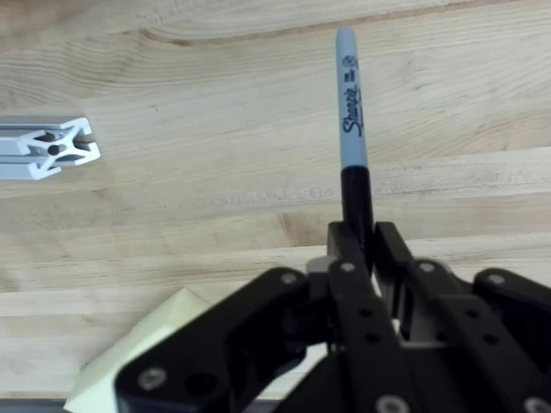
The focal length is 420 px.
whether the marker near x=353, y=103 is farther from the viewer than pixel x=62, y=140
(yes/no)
No
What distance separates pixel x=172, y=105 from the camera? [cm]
32.7
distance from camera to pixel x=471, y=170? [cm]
32.6
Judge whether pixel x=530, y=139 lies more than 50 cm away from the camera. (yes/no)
No
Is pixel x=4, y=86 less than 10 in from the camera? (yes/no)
No
